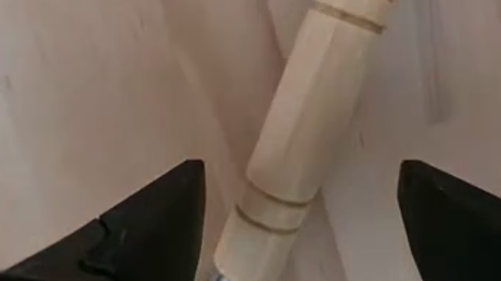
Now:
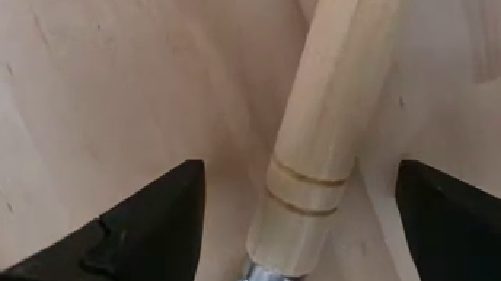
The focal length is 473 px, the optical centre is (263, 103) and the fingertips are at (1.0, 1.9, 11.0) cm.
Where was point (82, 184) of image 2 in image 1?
[63, 196]
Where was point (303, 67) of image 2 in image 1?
[278, 100]
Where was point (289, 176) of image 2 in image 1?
[258, 196]
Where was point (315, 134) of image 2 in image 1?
[285, 159]
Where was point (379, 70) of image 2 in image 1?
[344, 107]
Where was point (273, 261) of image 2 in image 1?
[238, 274]
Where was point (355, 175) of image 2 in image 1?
[318, 200]
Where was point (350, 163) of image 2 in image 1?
[314, 188]
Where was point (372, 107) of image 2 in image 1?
[336, 139]
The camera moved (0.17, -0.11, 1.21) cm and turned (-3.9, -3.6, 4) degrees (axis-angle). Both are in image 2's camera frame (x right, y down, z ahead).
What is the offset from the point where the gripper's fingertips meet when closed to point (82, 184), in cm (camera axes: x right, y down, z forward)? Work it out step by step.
Same point in image 1: (63, 196)
Lens distortion: small
With the camera's turn undone = (63, 196) rotated by (3.9, 3.6, -4) degrees = (105, 173)
Disparity in x = 105 - 82 = 23 px
Pixels from centre = 105 - 263 = -158 px
Depth = (focal length * move right - pixels from centre * move ahead) / disparity = (473 * 0.17 - (-158) * 1.21) / 23 = (80.41 - (-191.18)) / 23 = 271.59 / 23 = 11.8 cm
Right of the camera = (x - centre x) * depth / focal length = (82 - 263) * 11.8 / 473 = -4.5 cm
Down from the camera = (y - centre y) * depth / focal length = (184 - 103) * 11.8 / 473 = 2.0 cm
From the fingertips = (right, down, depth) - fingertips = (-4.5, 2.0, 11.8) - (1.0, 1.9, 11.0) = (-5.5, 0.1, 0.8) cm
Would closing now pinch that exact spot? no
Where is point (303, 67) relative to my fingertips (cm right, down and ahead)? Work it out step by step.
Same point in image 1: (278, 100)
Lens distortion: small
With the camera's turn undone = (278, 100) rotated by (3.9, 3.6, -4) degrees = (307, 66)
Disparity in x = 307 - 303 = 4 px, too small to triangulate
Depth ≈ 9.5 cm
Right of the camera = (x - centre x) * depth / focal length = (303 - 263) * 9.5 / 473 = 0.8 cm
Down from the camera = (y - centre y) * depth / focal length = (67 - 103) * 9.5 / 473 = -0.7 cm
From the fingertips = (right, down, depth) - fingertips = (0.8, -0.7, 9.5) - (1.0, 1.9, 11.0) = (-0.2, -2.6, -1.5) cm
Would closing now pinch that exact spot? no
